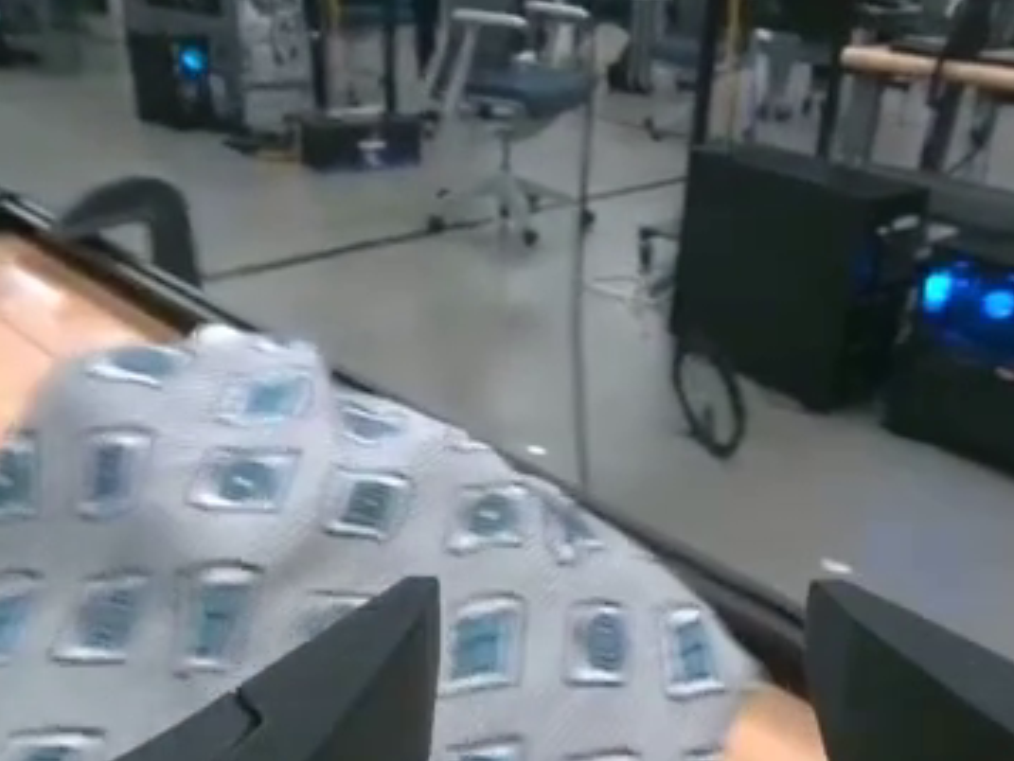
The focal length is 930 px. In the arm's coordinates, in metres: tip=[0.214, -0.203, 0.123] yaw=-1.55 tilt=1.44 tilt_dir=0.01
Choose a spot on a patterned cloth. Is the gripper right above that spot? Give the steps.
Patterned cloth: pixel (208, 495)
Where the gripper would land: below the image
Offset right in the image ~ -0.077 m
Offset up in the image ~ 0.072 m
Image right, in the arm's axes = (cos(yaw), sin(yaw)) = (cos(-1.55), sin(-1.55)) = (0.021, -1.000)
Image up, in the arm's axes = (-sin(yaw), cos(yaw)) = (1.000, 0.021)
Move = offset right * image right + offset up * image up = -0.077 * (0.021, -1.000) + 0.072 * (1.000, 0.021) = (0.070, 0.079) m
New position = tip + move = (0.214, -0.203) + (0.070, 0.079) = (0.284, -0.124) m
Distance to move = sqrt(0.070**2 + 0.079**2) = 0.106 m
Lined up (within 0.02 m)? 0.106 >= 0.02, so no
